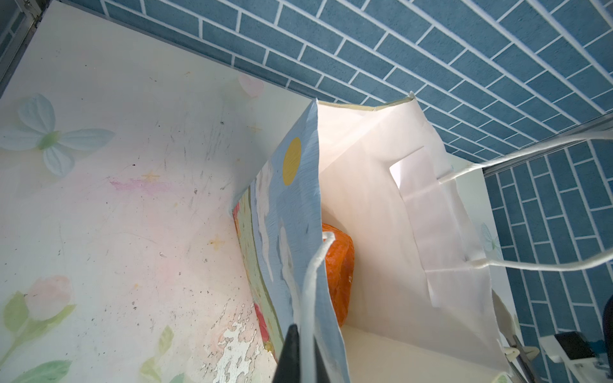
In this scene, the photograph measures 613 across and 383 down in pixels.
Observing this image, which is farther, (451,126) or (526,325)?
(526,325)

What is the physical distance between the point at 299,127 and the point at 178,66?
39.8 cm

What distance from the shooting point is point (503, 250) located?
0.714 meters

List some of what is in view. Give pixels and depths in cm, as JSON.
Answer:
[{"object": "paper bag", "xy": [382, 199], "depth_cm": 22.6}]

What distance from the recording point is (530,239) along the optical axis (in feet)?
2.154

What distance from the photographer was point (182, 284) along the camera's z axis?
315 mm

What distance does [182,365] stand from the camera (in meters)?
0.291

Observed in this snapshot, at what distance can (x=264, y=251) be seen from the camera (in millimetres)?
210

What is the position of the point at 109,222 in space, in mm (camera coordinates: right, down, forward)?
(-263, 17, 301)

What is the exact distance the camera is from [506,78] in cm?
46.1

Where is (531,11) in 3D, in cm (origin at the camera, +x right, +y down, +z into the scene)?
(37.8, -30.1, 35.3)

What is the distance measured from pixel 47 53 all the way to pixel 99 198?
231 millimetres

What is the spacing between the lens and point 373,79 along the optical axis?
0.475 metres

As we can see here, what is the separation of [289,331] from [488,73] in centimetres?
62.4

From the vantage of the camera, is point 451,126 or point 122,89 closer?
point 122,89

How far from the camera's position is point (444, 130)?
24.00 inches

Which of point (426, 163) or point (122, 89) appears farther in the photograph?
point (122, 89)

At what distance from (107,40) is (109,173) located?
22.8 cm
